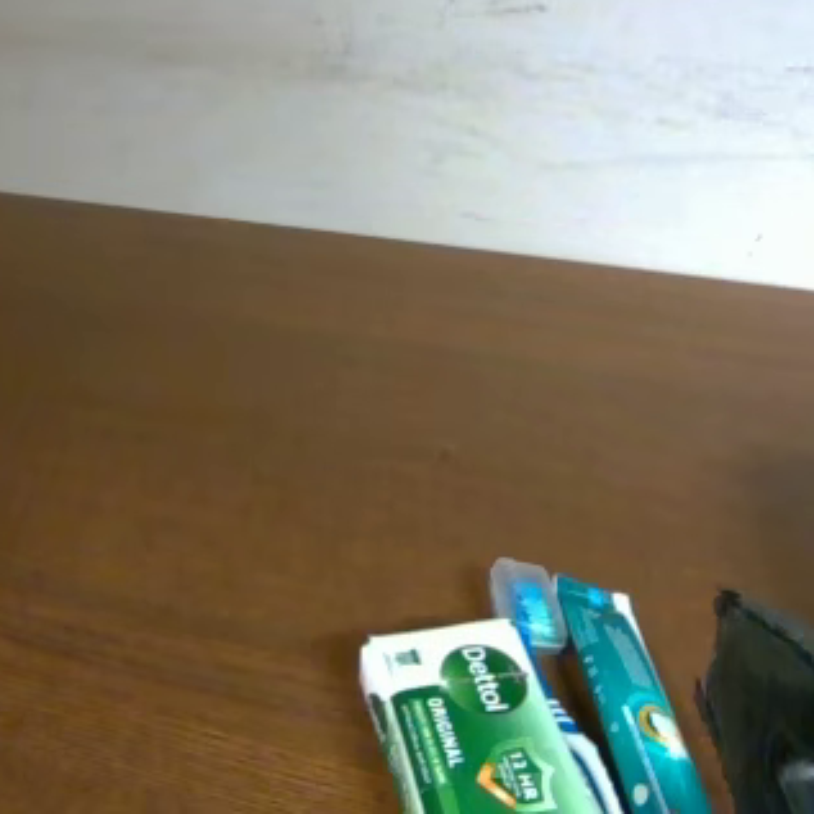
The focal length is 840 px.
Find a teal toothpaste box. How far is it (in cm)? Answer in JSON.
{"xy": [656, 771], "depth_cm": 24.7}
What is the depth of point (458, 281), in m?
0.585
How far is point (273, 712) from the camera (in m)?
0.285
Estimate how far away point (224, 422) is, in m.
0.436
